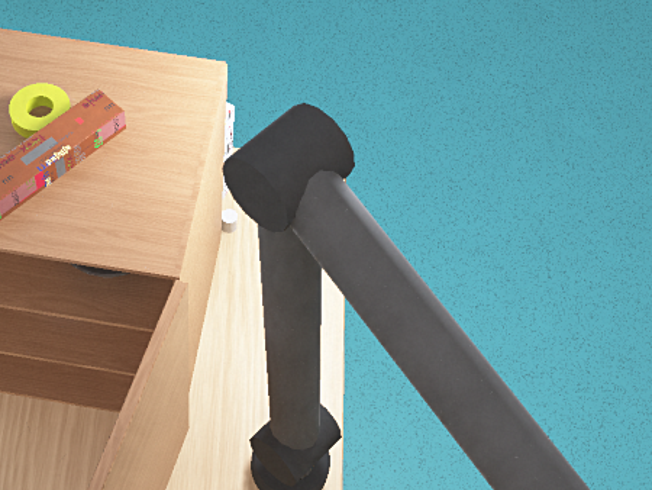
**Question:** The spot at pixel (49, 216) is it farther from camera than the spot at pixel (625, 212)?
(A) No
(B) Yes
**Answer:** (A) No

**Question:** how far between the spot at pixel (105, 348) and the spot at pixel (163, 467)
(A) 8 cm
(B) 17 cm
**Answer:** (B) 17 cm

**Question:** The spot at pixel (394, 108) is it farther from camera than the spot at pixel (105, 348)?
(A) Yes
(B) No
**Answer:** (A) Yes

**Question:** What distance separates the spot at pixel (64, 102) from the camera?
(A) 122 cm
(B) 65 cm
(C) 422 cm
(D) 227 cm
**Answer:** (A) 122 cm

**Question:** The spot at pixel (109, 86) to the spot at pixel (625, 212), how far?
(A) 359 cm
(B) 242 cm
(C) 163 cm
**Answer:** (C) 163 cm

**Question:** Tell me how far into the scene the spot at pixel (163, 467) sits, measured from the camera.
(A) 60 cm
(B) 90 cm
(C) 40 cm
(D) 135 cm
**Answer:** (D) 135 cm

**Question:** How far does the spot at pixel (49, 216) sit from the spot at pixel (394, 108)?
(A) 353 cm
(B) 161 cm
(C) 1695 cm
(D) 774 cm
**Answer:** (B) 161 cm

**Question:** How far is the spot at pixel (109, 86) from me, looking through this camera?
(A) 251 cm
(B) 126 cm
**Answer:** (B) 126 cm

